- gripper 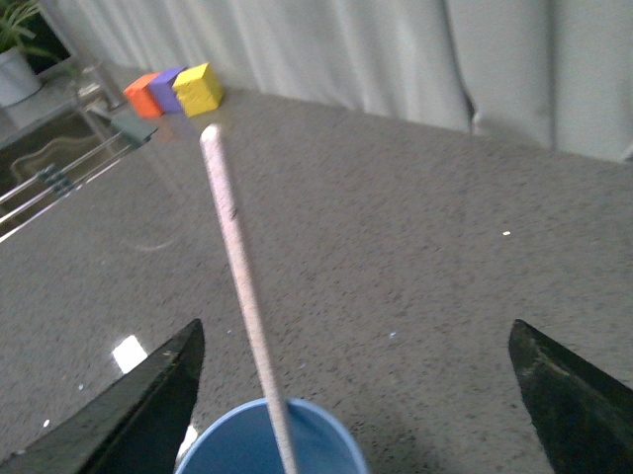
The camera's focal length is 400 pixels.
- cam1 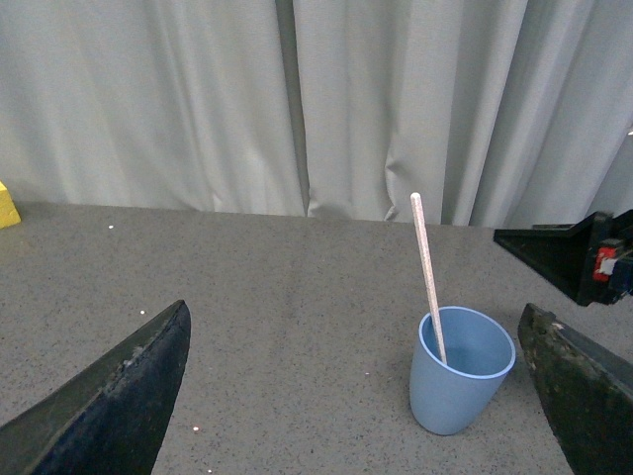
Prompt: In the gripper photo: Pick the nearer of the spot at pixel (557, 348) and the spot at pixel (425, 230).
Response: It looks like the spot at pixel (557, 348) is nearer.

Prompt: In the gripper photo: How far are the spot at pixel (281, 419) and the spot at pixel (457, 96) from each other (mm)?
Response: Just about 344 mm.

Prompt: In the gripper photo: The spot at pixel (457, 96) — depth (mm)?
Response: The depth is 377 mm.

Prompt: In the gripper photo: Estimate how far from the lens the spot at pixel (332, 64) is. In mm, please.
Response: Depth: 494 mm.

